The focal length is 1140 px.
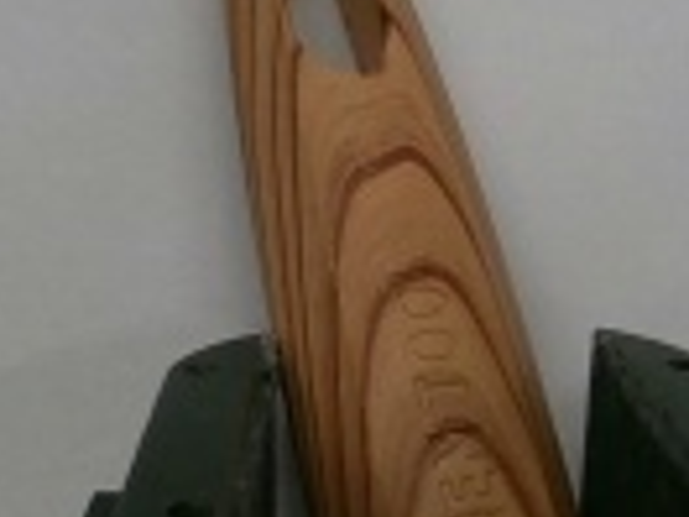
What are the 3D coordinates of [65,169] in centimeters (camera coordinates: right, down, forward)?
(-2.9, -0.9, 12.0)

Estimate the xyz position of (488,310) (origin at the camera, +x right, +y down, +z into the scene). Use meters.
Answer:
(0.012, 0.004, 0.092)

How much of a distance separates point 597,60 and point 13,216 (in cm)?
6.4

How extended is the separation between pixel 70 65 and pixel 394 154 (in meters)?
0.045

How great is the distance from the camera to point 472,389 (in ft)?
0.291

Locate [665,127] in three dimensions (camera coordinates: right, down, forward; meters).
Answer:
(0.034, -0.013, 0.122)

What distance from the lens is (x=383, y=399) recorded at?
0.289ft

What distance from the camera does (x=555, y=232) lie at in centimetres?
11.8

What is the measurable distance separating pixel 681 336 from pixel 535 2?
0.040 metres

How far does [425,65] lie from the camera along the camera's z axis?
0.105 m

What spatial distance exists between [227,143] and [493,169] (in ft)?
0.092

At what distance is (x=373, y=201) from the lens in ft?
0.311

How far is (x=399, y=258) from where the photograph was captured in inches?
3.66

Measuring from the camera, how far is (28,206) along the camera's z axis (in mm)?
118

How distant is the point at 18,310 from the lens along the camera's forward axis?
11.5 centimetres

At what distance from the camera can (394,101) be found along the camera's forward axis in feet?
0.325
